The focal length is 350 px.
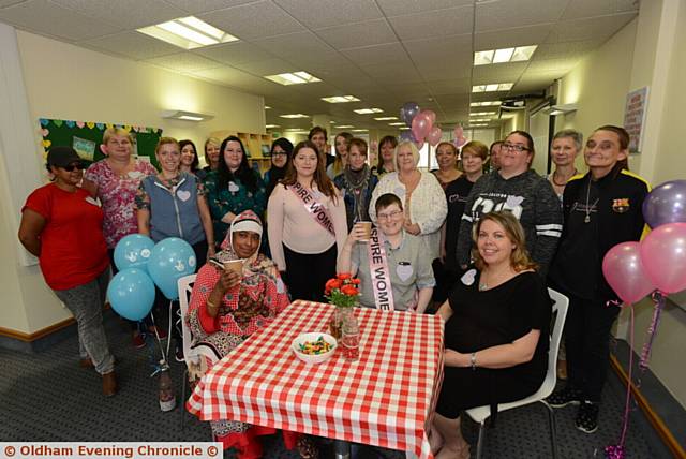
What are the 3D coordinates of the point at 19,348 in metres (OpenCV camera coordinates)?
(-2.66, 0.97, 2.92)

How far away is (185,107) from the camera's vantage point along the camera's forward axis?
4.52 meters

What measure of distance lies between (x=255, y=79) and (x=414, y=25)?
2.59 m

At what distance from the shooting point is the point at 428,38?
11.1 feet

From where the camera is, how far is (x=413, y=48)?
12.1ft

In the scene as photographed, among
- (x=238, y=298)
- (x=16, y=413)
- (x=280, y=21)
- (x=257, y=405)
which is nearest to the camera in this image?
(x=257, y=405)

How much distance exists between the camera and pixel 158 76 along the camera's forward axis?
4.07 m

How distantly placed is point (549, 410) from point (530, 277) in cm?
62

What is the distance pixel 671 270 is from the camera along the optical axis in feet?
4.42

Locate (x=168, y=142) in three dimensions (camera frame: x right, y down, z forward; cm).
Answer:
(-127, -64, 259)

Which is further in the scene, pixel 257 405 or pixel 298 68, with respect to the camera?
pixel 298 68

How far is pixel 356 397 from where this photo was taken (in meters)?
1.04

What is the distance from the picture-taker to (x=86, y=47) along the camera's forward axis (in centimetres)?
325

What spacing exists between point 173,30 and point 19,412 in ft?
10.2

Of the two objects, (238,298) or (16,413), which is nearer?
(238,298)

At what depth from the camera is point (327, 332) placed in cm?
145

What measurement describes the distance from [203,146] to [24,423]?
3.70 metres

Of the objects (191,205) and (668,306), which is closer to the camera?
(668,306)

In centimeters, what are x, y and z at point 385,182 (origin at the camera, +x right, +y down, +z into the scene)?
(31, -35, 263)

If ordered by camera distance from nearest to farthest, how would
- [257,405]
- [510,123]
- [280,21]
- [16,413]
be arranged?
[257,405], [16,413], [280,21], [510,123]

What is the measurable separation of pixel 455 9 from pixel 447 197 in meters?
1.45

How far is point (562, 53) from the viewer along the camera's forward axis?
414cm

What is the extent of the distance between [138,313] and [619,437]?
263 centimetres
